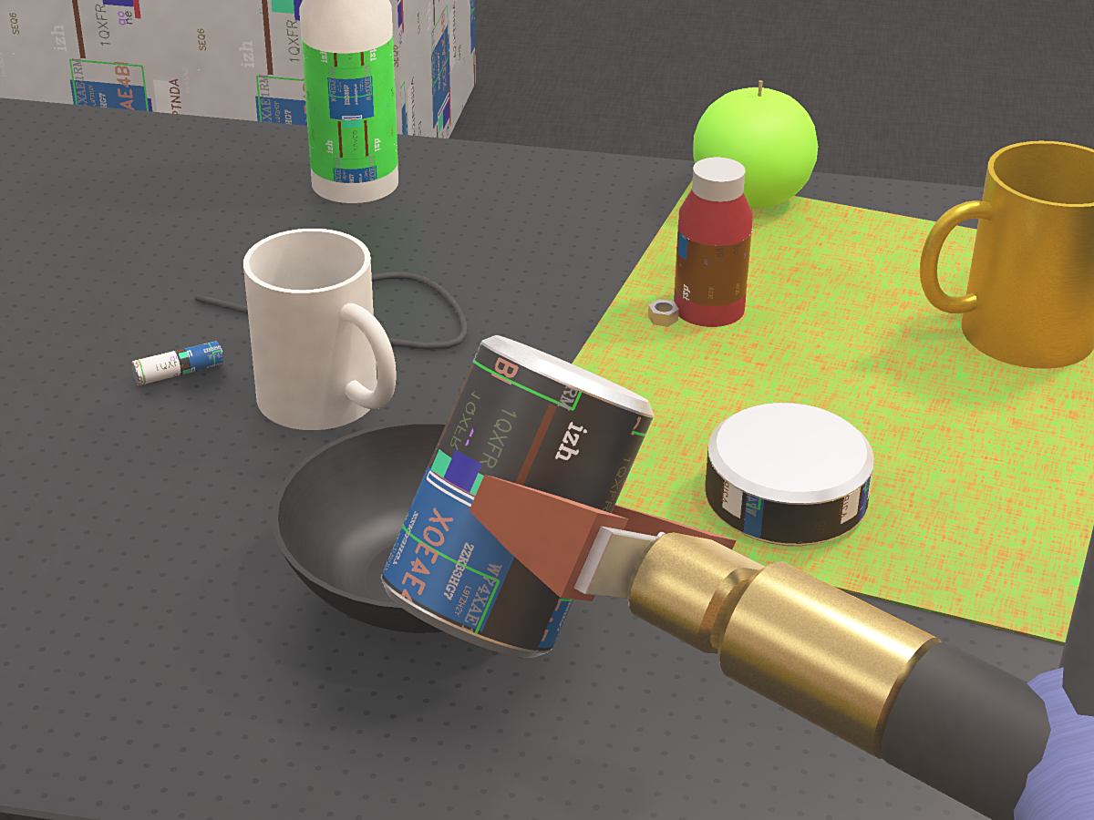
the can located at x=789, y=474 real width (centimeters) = 8.3
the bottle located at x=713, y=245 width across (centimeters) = 4.2
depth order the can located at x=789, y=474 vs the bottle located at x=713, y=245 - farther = bottle
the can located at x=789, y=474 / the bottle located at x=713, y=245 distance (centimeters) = 19.4
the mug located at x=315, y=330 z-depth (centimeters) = 97.2
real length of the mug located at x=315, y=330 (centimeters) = 11.1
